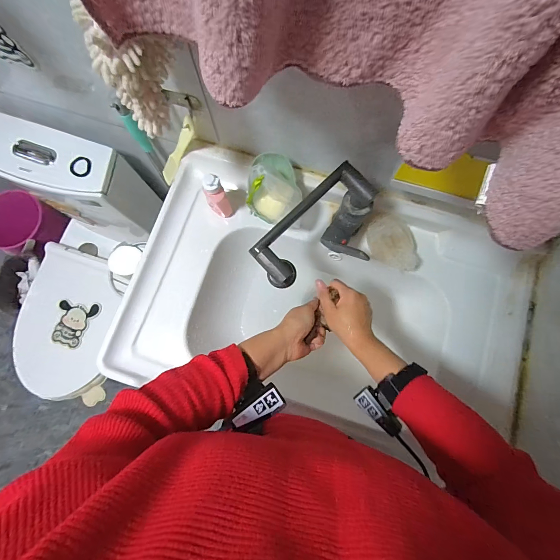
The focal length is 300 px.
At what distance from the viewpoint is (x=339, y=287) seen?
47.5cm

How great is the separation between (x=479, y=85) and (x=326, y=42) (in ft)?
0.347

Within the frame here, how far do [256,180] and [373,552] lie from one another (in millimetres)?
464

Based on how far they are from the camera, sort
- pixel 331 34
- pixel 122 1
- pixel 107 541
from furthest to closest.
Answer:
pixel 122 1
pixel 331 34
pixel 107 541

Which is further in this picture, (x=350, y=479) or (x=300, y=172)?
(x=300, y=172)

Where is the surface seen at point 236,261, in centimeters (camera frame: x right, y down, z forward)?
(-9.4, -4.0, 64.1)

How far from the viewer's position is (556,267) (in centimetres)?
51.1

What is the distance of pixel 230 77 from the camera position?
19.8cm

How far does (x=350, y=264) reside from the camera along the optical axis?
0.646 metres

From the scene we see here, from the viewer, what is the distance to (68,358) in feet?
3.334

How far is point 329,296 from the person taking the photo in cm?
47.0

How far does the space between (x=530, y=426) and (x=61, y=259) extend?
1.273 meters

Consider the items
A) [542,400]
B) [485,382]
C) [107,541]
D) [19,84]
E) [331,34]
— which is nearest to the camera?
[107,541]

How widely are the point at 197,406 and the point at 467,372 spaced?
48.3cm

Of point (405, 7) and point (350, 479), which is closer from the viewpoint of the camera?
point (405, 7)

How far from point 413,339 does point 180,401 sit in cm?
46.6

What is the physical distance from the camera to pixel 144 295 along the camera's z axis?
1.821 feet

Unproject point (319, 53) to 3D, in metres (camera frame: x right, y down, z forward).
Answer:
(0.028, -0.160, 0.208)

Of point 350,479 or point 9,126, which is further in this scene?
point 9,126

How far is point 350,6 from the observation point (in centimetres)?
17.7

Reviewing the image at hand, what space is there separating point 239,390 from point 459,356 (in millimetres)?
425

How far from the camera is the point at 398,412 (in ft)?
1.228

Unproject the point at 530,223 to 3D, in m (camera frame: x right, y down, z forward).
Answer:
(0.178, -0.040, 0.210)
